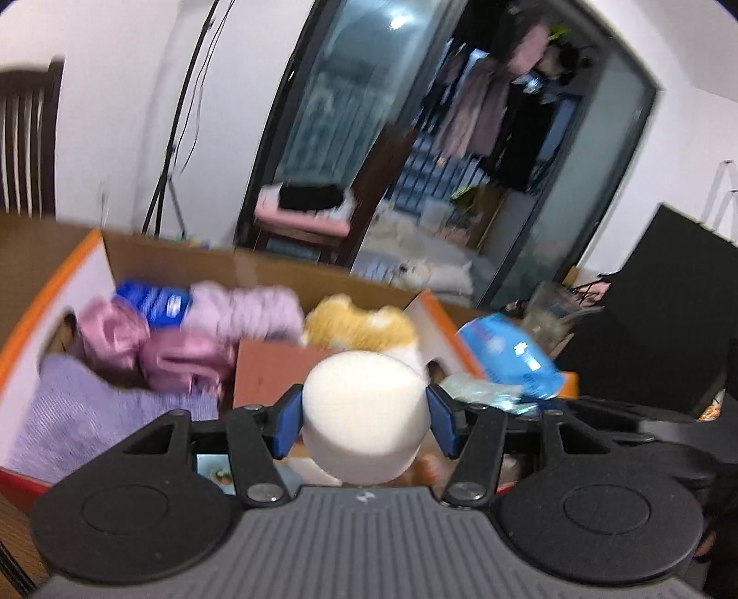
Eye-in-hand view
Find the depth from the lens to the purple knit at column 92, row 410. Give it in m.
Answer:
About 0.14 m from the camera.
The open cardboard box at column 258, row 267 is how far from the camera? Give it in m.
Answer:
The depth is 0.29 m.
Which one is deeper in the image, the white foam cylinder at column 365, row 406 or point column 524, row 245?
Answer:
Point column 524, row 245 is further away.
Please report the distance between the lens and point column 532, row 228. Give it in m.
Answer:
Depth: 2.05 m.
